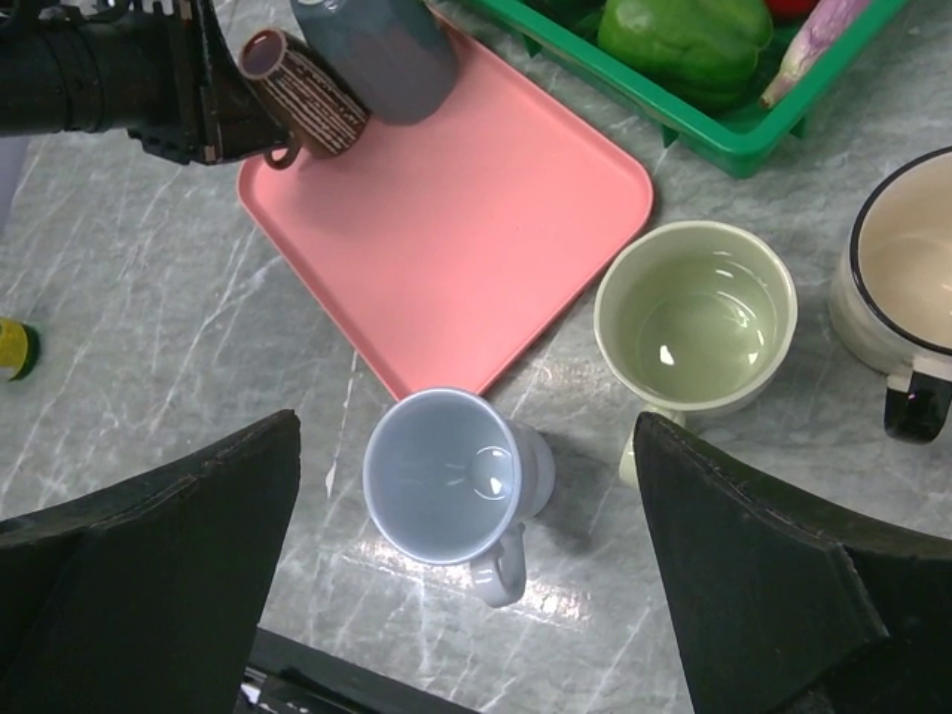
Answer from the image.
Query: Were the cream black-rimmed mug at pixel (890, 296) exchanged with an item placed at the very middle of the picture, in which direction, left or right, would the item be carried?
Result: right
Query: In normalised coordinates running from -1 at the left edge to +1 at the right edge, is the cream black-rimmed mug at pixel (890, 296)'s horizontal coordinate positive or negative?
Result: positive
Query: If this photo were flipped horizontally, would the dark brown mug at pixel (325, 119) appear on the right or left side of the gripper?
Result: right
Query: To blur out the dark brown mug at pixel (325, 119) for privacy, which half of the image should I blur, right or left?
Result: left
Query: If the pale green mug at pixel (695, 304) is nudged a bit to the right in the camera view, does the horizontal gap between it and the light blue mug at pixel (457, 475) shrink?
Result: no
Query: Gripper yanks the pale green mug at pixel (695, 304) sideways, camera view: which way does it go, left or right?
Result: left
